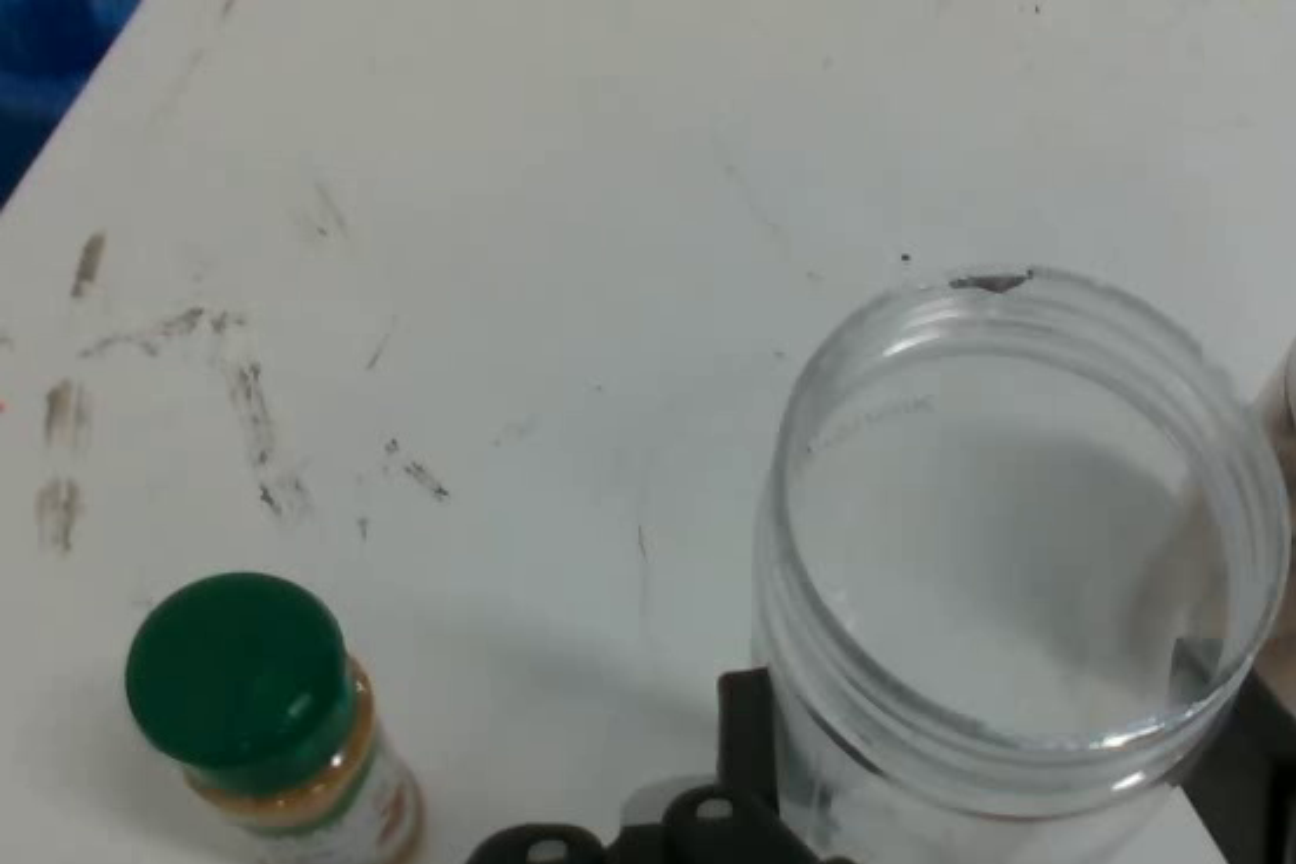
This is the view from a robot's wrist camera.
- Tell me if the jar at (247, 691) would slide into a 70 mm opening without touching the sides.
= yes
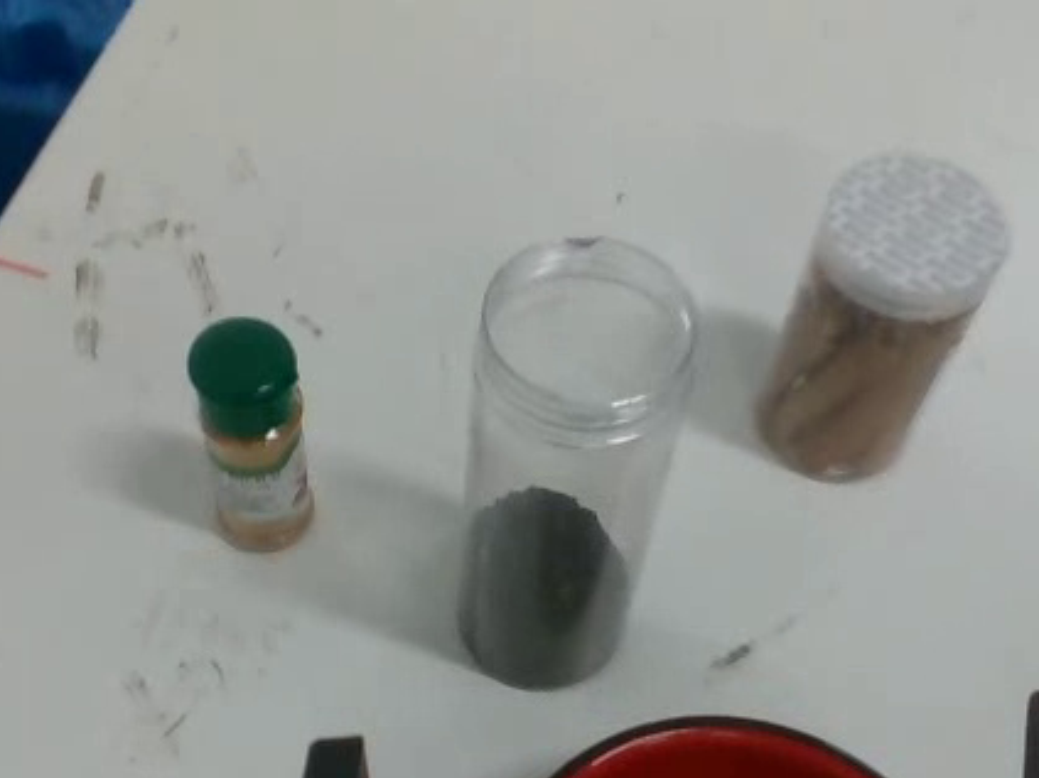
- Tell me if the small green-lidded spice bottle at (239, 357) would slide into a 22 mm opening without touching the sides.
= no
